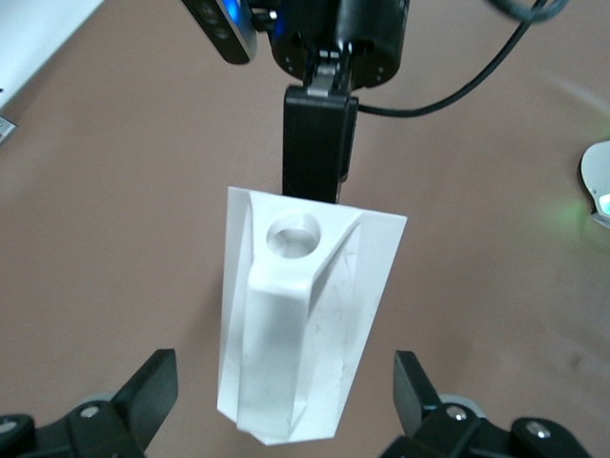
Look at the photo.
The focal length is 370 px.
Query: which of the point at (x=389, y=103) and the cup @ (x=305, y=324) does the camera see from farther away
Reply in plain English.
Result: The more distant is the point at (x=389, y=103).
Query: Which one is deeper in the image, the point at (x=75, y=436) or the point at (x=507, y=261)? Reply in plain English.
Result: It would be the point at (x=507, y=261).
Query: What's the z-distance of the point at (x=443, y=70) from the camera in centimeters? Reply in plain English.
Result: The camera is 73.2cm from the point at (x=443, y=70).
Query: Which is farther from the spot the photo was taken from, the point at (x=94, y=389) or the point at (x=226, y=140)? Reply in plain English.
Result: The point at (x=226, y=140), it's more distant.
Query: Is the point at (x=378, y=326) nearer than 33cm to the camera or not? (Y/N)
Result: N
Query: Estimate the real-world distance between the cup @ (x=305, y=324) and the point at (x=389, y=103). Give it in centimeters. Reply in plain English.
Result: Around 61.3cm, point to point.
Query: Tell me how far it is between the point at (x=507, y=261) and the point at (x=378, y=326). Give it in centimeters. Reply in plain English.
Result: The distance is about 27.0cm.
